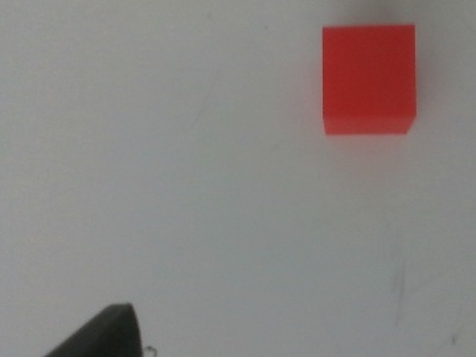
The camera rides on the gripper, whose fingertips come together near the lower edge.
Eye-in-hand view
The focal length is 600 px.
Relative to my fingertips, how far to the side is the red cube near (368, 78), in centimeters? Right by 3 cm.
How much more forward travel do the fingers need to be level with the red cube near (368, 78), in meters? About 0.20 m.
